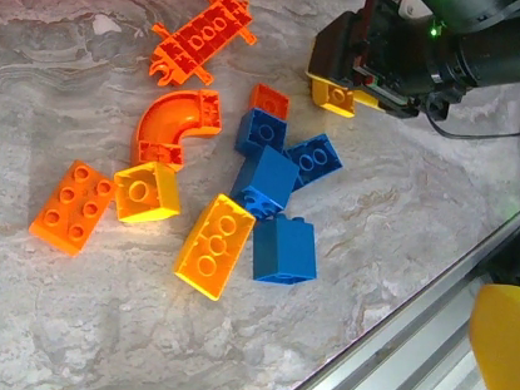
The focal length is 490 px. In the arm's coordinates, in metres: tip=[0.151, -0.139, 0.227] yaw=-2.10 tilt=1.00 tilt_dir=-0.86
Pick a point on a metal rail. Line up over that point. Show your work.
Metal rail: pixel (410, 331)
Where the gripper would land: (41, 358)
Gap right in the image ≈ 0.285 m
Gap up in the image ≈ 0.026 m
Image right, in the arm's axes = (cos(yaw), sin(yaw)) = (cos(-2.10), sin(-2.10)) = (-0.505, -0.863)
Image up, in the arm's axes = (-sin(yaw), cos(yaw)) = (0.863, -0.505)
Move = gap right × image right + gap up × image up = 0.285 × (-0.505, -0.863) + 0.026 × (0.863, -0.505) = (-0.121, -0.259) m
New position = tip + move = (0.151, -0.139) + (-0.121, -0.259) = (0.030, -0.398) m
Distance to move = √((-0.121)² + (-0.259)²) = 0.286 m
Lined up already (within 0.02 m)? 0.286 ≥ 0.02, so no
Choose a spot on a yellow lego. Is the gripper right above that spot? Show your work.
Yellow lego: pixel (332, 97)
Where the gripper would land: (41, 358)
Gap right in the image ≈ 0.208 m
Gap up in the image ≈ 0.211 m
Image right, in the arm's axes = (cos(yaw), sin(yaw)) = (cos(-2.10), sin(-2.10)) = (-0.505, -0.863)
Image up, in the arm's axes = (-sin(yaw), cos(yaw)) = (0.863, -0.505)
Move = gap right × image right + gap up × image up = 0.208 × (-0.505, -0.863) + 0.211 × (0.863, -0.505) = (0.077, -0.286) m
New position = tip + move = (0.151, -0.139) + (0.077, -0.286) = (0.228, -0.425) m
Distance to move = √(0.077² + (-0.286)²) = 0.296 m
Lined up (within 0.02 m)? 0.296 ≥ 0.02, so no
